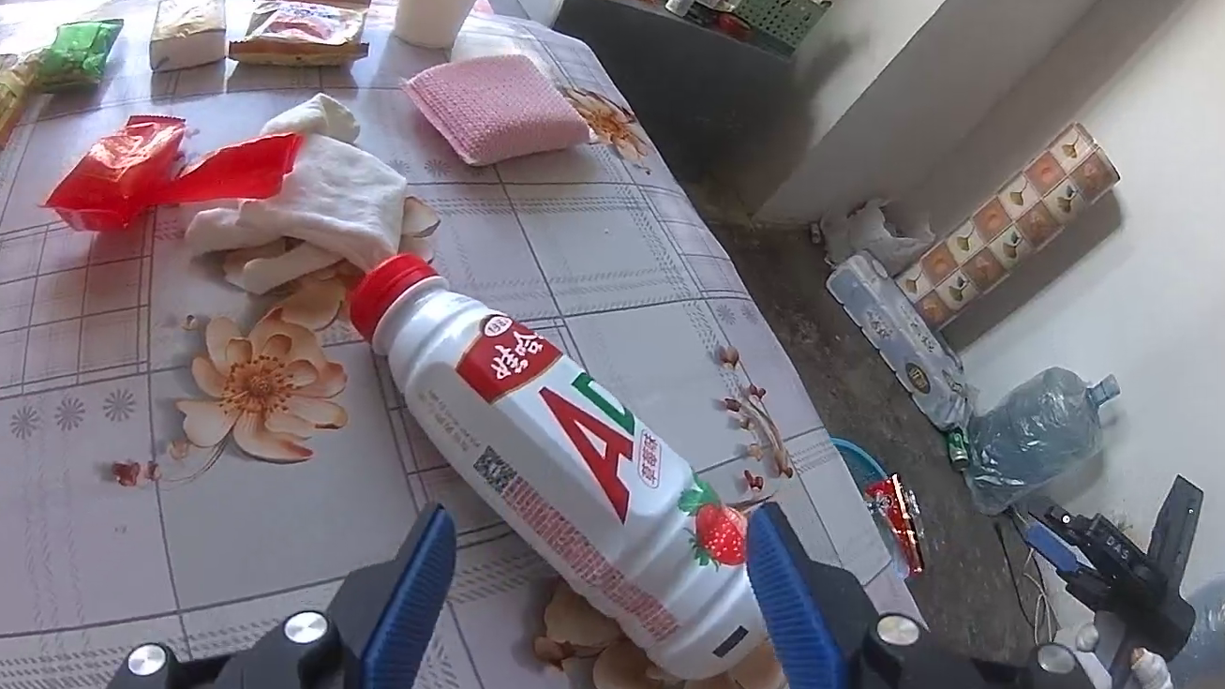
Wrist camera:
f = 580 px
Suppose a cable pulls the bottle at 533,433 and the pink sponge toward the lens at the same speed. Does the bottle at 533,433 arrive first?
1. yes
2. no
1.
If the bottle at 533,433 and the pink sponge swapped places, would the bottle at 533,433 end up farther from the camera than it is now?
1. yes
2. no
1.
